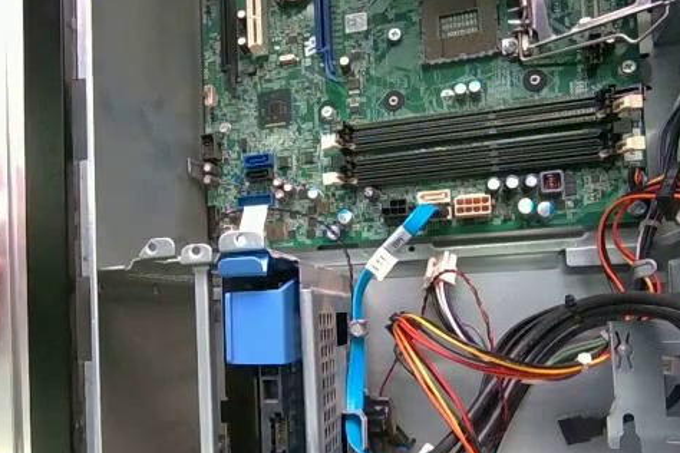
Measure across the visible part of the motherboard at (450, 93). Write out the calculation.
Real span ≈ 24.8 cm
Opposite edges: (204, 93), (641, 93)
Span in the image = 641 - 204 = 437 px
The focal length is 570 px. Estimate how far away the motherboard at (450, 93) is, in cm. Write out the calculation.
Distance = focal length × real span / span in the image = 570 × 24.8 / 437 = 32.3 cm
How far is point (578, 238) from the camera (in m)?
0.310
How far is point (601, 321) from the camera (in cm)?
26.0
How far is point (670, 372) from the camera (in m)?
0.250
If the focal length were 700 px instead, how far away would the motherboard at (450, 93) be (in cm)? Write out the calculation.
Distance = focal length × real span / span in the image = 700 × 24.8 / 437 = 39.7 cm
